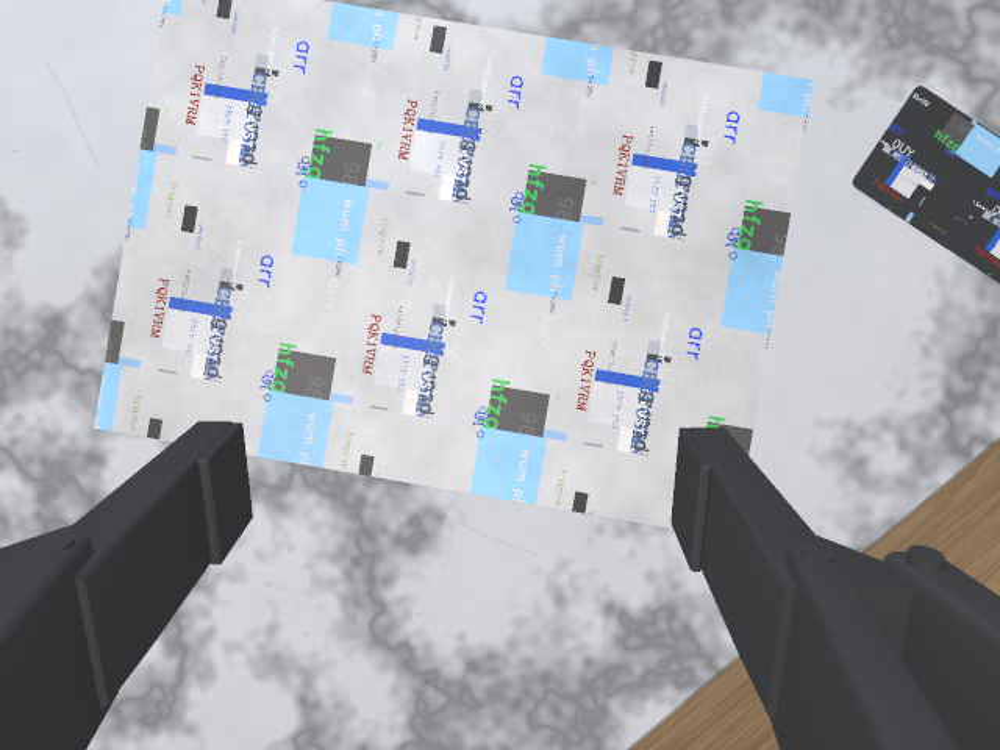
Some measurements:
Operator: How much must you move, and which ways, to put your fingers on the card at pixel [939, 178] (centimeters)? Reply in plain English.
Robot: For the jaws to reach the card at pixel [939, 178], they need to travel 20.2cm right, 5.1cm up and 19.8cm forward.
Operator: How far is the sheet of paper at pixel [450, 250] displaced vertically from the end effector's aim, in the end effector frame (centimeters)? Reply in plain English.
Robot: In the end effector frame, the vertical misalignment between the approach axis and the sheet of paper at pixel [450, 250] is 1.9cm up.
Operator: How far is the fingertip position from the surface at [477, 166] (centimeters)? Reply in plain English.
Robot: The distance from the fingertips to the surface at [477, 166] is 21.0cm.
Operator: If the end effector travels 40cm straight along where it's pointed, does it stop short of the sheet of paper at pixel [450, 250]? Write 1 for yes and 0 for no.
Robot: 0
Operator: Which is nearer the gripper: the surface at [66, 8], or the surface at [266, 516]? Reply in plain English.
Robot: Of the two candidates, the surface at [66, 8] and the surface at [266, 516], the one nearest the TCP is the surface at [266, 516].
